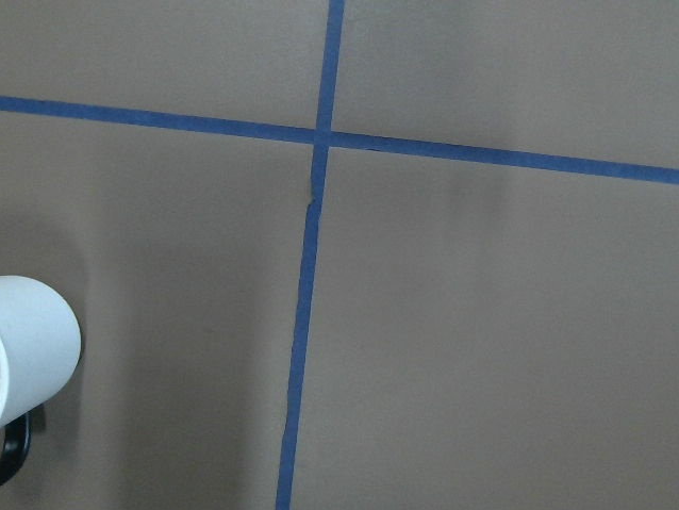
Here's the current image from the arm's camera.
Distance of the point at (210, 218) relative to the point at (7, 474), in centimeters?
It comes to 20.5 centimeters.
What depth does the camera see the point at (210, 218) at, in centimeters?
It's roughly 33.2 centimeters from the lens.
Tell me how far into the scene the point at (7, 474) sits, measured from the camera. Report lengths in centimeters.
31.0 centimeters from the camera.
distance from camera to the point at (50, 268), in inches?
Estimated at 13.1 inches.
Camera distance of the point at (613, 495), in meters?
The point at (613, 495) sits about 0.344 meters away.
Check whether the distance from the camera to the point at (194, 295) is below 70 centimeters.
yep
